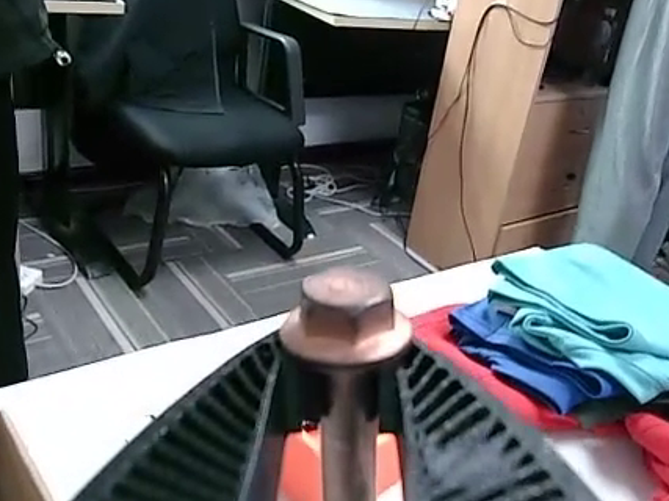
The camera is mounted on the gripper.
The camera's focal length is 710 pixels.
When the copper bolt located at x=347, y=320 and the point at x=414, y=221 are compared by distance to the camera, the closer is the copper bolt located at x=347, y=320.
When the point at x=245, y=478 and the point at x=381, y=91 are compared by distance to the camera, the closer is the point at x=245, y=478.
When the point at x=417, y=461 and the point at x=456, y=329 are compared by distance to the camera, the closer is the point at x=417, y=461.
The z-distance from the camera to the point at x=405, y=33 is 2.3 meters.
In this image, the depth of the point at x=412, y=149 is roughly 2.1 meters.
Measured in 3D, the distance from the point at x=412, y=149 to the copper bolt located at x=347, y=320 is 2.1 meters.
